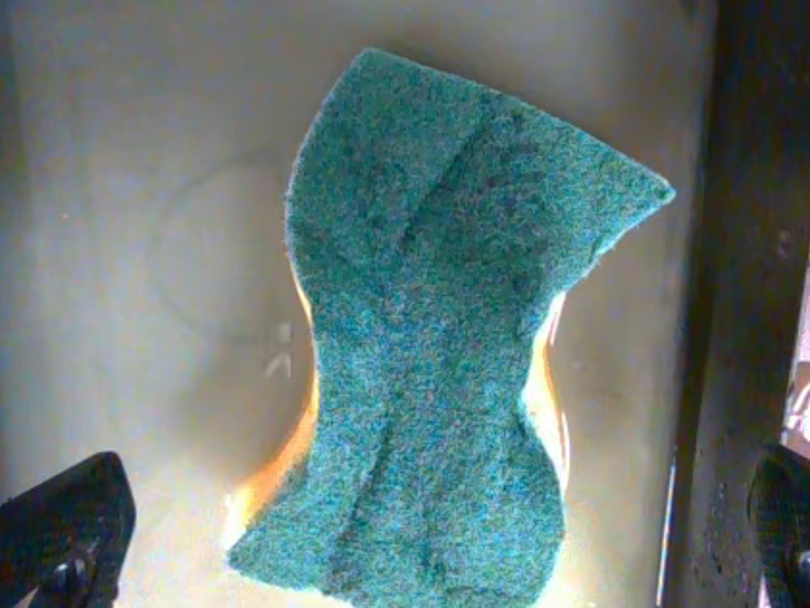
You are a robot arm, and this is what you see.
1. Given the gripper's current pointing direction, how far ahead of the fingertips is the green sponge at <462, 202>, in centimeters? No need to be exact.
Roughly 5 cm
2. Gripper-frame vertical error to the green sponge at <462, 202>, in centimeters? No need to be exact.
3 cm up
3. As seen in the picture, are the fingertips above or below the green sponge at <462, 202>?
Below
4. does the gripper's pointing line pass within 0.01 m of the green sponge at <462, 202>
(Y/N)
N
